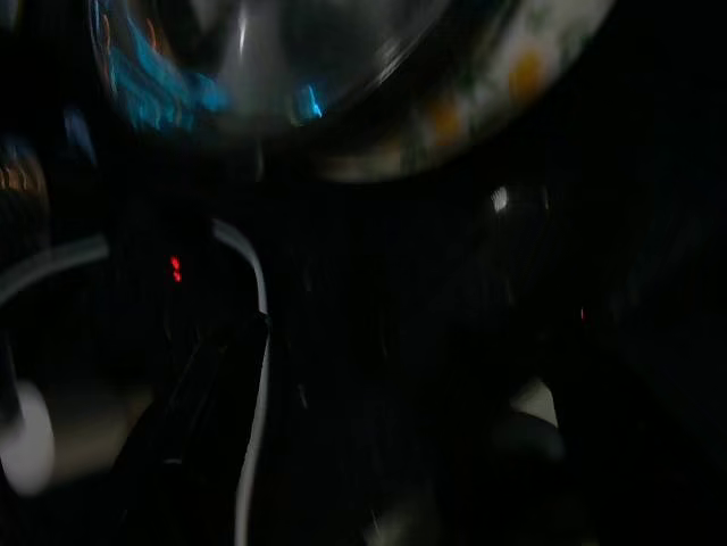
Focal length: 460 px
Find the depth of the point at 217,347. Answer in centimetres. Leave out the unit.
8.5
